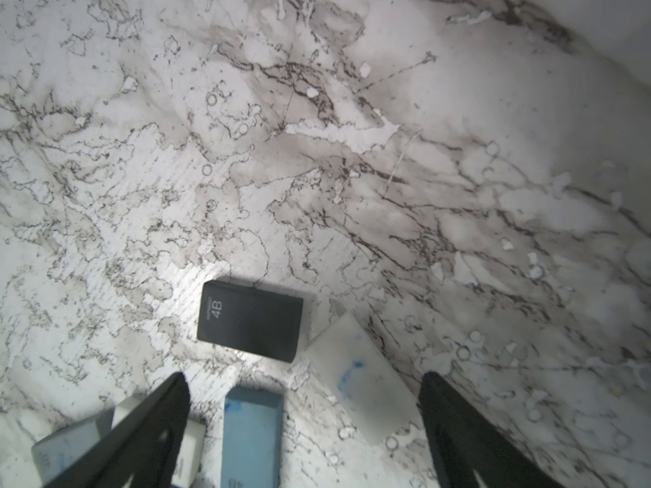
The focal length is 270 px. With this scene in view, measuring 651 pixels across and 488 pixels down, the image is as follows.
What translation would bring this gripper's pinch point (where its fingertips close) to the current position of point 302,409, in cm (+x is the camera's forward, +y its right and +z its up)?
(3.1, -0.5, -2.3)

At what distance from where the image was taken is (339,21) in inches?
4.66

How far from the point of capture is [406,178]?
118 mm

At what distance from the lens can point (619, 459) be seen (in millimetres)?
113

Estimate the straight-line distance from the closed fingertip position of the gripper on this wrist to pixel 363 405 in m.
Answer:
0.033

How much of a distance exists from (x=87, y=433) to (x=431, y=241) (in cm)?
18.5

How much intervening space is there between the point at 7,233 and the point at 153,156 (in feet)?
0.336

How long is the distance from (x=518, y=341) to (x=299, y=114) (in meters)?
0.126

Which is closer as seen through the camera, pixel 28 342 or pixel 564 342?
pixel 564 342

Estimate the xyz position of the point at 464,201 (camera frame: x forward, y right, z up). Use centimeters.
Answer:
(11.5, 5.6, 1.6)

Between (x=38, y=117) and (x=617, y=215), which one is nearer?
(x=617, y=215)

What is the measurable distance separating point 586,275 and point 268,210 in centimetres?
12.9

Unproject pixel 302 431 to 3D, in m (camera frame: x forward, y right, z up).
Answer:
(0.128, -0.011, -0.080)

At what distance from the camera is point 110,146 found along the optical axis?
134mm

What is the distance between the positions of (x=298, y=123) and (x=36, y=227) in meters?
0.156

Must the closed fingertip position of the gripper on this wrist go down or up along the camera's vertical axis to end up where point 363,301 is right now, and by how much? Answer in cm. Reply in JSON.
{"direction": "up", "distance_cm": 2.5}

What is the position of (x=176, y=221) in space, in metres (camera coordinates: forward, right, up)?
(0.131, -0.074, 0.011)

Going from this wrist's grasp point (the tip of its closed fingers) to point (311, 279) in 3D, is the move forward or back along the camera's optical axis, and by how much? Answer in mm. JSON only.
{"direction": "forward", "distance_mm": 28}

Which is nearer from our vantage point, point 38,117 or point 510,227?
point 510,227

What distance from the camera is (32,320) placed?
14.3 centimetres

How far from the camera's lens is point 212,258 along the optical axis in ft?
0.424

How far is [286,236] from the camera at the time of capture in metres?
0.125

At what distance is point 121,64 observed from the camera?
0.432 ft

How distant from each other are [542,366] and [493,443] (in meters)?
0.064

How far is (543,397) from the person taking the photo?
115mm
